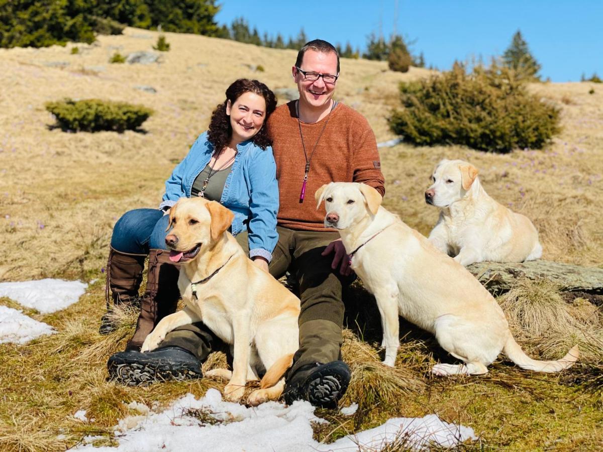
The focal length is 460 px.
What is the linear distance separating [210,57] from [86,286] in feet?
123

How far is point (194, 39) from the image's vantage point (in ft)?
155

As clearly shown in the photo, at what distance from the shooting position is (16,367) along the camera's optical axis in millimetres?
3533

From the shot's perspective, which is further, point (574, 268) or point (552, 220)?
point (552, 220)

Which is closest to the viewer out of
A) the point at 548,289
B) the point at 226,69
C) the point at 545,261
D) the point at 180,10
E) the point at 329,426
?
the point at 329,426

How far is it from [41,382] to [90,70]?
94.3 feet

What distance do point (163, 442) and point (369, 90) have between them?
29.5m

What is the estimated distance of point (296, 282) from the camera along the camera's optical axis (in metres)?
4.48

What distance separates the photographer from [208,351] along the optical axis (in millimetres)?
3643

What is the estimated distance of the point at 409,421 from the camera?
271 centimetres

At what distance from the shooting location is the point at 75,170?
1257cm

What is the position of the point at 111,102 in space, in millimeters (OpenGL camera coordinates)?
(-7222, 4697, -17422)

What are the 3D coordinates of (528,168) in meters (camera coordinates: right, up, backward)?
(5.21, 1.32, -10.49)

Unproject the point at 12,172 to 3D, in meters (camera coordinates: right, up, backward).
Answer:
(-7.24, 1.34, -11.48)

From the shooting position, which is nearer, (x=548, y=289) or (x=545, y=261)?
(x=548, y=289)

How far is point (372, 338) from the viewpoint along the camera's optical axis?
408 cm

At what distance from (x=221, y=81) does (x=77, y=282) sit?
26.7m

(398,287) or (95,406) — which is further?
(398,287)

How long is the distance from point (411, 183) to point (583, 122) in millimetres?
9503

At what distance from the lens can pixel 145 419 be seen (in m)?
2.75

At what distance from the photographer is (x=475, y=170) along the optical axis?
4.44 m

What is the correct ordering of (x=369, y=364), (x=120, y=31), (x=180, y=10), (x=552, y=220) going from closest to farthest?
(x=369, y=364)
(x=552, y=220)
(x=120, y=31)
(x=180, y=10)

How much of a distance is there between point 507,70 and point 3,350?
45.7 feet
